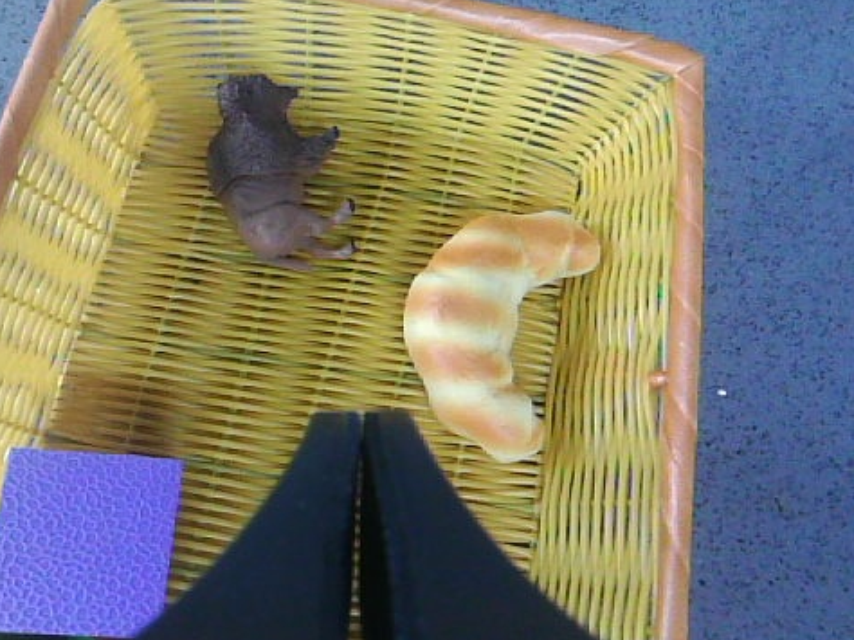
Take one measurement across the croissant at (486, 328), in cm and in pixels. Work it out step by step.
Actual span: about 9.8 cm
Edge pixels: (455, 432), (522, 214)
Span in the image = sqrt((522 - 455)^2 + (432 - 214)^2) = 228 px
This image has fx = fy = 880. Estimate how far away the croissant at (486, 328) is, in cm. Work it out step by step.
Depth = focal length * actual span / span in the image = 880 * 9.8 / 228 = 37.8 cm
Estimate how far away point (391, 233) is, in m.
0.420
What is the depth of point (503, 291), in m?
0.373
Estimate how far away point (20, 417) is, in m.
0.365
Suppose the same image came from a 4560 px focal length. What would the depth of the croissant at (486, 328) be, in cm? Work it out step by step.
Depth = focal length * actual span / span in the image = 4560 * 9.8 / 228 = 196.0 cm
